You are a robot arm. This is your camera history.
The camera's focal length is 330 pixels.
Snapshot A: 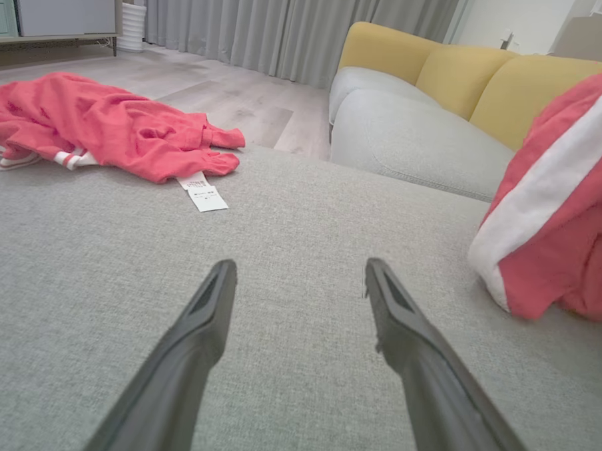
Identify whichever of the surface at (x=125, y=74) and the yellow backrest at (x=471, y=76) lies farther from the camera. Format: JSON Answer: {"answer": "surface at (x=125, y=74)"}
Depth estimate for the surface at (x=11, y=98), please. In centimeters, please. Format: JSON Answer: {"answer_cm": 31.6}
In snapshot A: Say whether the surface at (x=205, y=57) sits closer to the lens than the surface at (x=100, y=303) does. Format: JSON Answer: {"answer": false}
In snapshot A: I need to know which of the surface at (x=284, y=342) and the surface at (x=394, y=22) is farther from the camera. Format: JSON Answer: {"answer": "surface at (x=394, y=22)"}
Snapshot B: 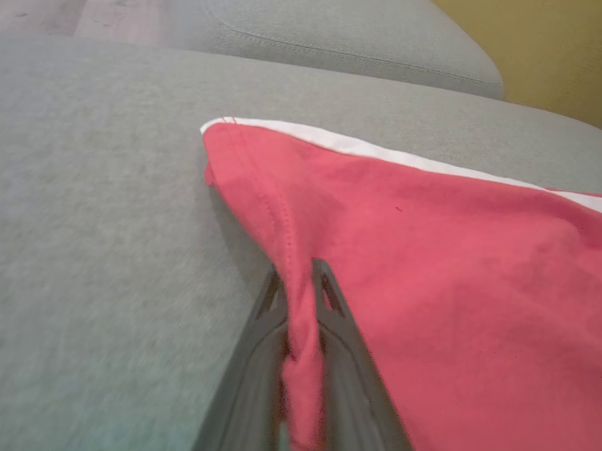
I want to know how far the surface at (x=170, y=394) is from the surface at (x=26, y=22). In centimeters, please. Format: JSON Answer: {"answer_cm": 125.2}
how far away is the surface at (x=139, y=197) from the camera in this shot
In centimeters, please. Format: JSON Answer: {"answer_cm": 14.3}
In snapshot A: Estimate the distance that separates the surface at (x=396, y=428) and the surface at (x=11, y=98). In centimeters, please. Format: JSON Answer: {"answer_cm": 43.7}
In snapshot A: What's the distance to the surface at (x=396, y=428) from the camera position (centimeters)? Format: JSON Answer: {"answer_cm": 16.0}
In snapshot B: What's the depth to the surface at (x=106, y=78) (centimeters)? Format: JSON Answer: {"answer_cm": 19.6}
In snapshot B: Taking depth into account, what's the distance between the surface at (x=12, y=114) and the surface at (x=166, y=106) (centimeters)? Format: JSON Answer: {"answer_cm": 7.4}
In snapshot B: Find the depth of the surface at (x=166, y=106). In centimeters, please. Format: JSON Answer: {"answer_cm": 19.1}
